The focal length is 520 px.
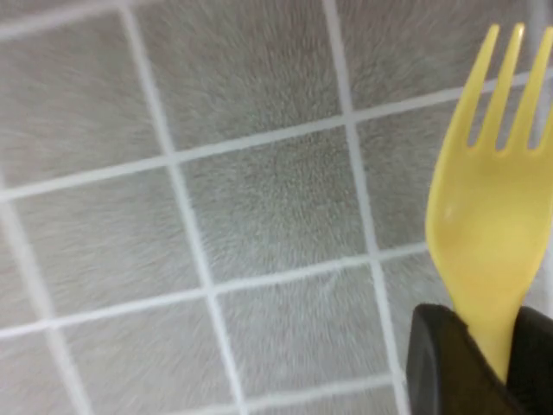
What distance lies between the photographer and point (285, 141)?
0.163 metres

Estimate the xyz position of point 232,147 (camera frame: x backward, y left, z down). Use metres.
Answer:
(-0.164, 0.013, -0.021)

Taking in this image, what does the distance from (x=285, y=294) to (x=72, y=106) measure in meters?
0.091

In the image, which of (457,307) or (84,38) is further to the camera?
(84,38)

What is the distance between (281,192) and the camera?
16.8 centimetres

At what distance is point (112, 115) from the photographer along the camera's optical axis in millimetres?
162

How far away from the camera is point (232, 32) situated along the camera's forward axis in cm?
15.5

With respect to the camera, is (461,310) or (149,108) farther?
(149,108)

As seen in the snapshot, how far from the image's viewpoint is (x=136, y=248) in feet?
0.569

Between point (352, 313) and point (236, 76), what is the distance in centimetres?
8.7

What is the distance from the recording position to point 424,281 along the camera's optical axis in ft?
0.571

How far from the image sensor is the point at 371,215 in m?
0.169

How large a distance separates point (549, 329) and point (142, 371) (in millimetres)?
134

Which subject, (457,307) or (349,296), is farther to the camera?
(349,296)

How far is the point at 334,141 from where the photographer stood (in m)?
0.163

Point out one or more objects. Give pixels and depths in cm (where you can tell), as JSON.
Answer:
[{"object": "fork", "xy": [492, 234]}, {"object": "grey table", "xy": [259, 216], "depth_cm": 17.0}]

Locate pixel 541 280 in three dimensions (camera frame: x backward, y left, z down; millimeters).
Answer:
(-173, -88, 22)
